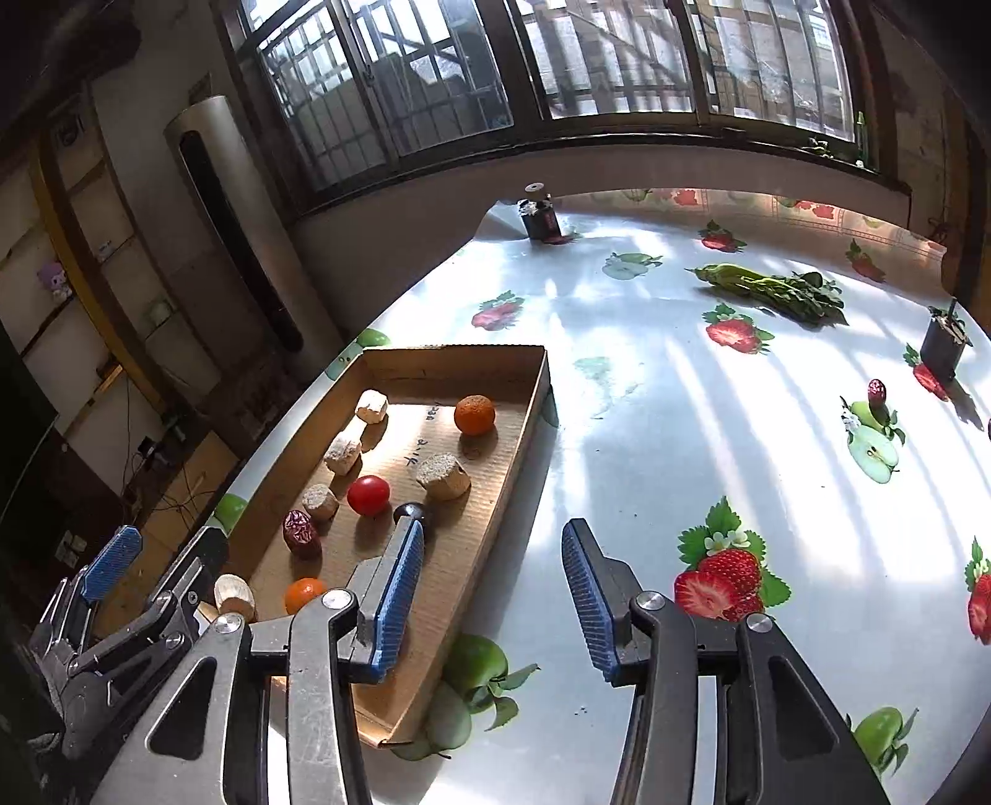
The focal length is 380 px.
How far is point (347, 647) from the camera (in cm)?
6.6
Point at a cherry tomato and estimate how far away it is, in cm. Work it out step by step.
Pixel: (370, 493)
Opposite edges: (368, 475), (368, 516)
Apparent size = 516 − 475 = 41 px
Real size ≈ 2.9 cm
Depth = focal length × real size ÷ apparent size = 380 × 2.9 ÷ 41 = 26.9 cm
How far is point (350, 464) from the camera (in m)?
0.30
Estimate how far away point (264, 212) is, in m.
1.37
